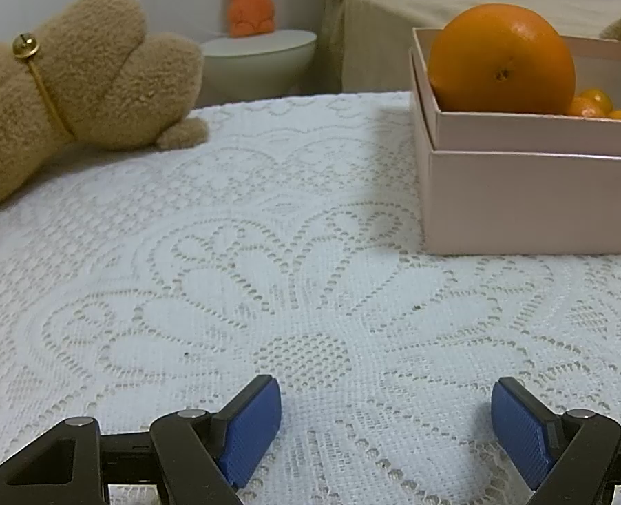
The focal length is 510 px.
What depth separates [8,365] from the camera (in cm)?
19.2

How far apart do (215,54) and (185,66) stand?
1172mm

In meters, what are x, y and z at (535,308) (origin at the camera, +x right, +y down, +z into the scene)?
(0.093, 0.023, 0.198)

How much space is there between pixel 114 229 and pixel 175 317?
0.093 m

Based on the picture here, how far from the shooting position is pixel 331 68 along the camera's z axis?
5.013 ft

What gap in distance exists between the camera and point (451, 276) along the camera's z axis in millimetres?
220

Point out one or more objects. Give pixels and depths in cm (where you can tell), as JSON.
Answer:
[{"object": "pink box", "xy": [602, 198], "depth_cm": 20.4}, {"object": "round side table", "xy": [258, 64], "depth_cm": 137.9}, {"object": "brown plush toy", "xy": [31, 109], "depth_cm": 29.5}, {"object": "orange figurine", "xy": [249, 3], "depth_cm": 154.2}, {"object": "white lace tablecloth", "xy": [258, 295]}]

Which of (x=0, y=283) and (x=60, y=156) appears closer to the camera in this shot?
(x=0, y=283)

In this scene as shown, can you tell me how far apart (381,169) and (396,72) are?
0.788 meters

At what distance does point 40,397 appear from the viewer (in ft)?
0.579

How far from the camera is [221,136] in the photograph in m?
0.377

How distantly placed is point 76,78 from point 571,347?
326 millimetres

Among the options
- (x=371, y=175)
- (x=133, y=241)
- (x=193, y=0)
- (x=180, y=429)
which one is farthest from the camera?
(x=193, y=0)

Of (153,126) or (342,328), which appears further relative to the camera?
(153,126)

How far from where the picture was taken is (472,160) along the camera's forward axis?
203 millimetres

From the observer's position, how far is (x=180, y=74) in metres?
0.337

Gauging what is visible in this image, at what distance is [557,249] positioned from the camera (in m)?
0.223

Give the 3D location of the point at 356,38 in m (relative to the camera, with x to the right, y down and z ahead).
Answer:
(0.108, -0.564, 1.273)
